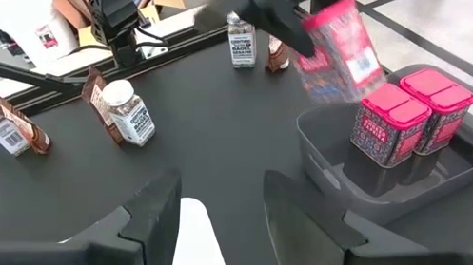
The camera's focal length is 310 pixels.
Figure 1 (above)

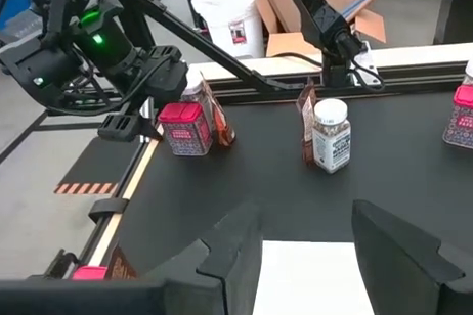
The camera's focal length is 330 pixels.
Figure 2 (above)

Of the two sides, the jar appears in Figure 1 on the left.
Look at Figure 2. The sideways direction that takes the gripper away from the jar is left.
